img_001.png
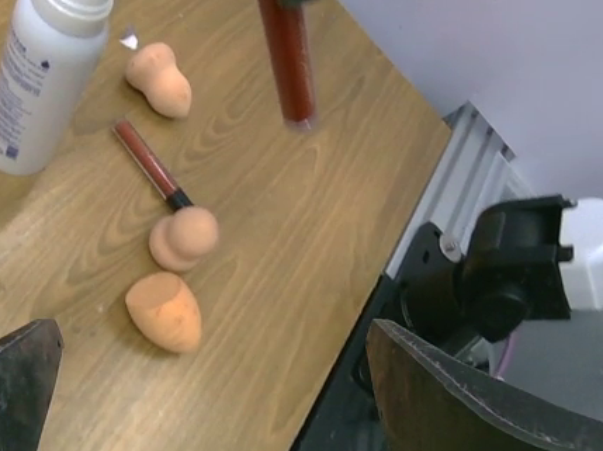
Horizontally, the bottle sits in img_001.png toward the left.
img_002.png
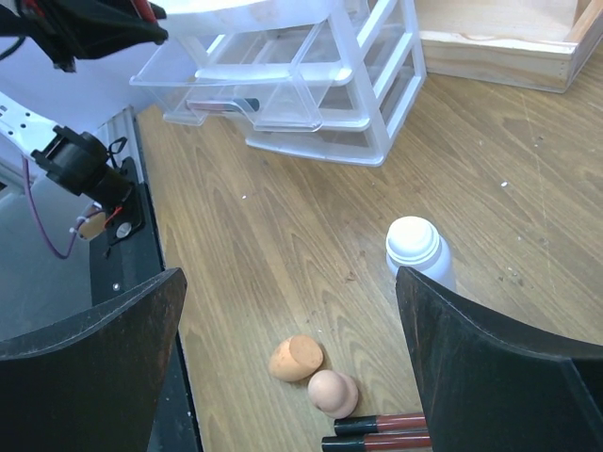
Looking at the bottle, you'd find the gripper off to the left in this shot.
